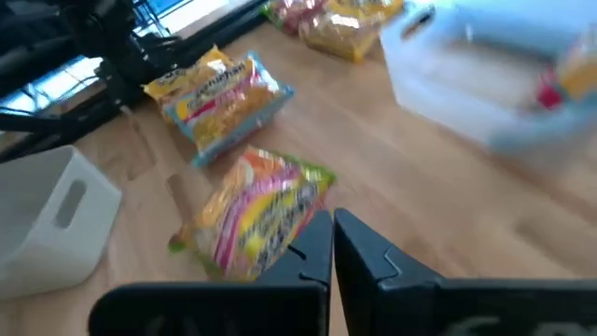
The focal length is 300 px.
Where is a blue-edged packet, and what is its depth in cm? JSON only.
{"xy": [218, 113], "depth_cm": 36.0}
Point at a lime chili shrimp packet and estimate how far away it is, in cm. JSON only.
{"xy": [264, 203], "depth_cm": 27.6}
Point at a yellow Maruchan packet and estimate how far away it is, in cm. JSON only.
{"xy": [179, 82], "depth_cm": 45.1}
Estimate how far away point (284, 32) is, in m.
0.521
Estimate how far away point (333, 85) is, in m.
0.399
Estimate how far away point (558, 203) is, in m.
0.235
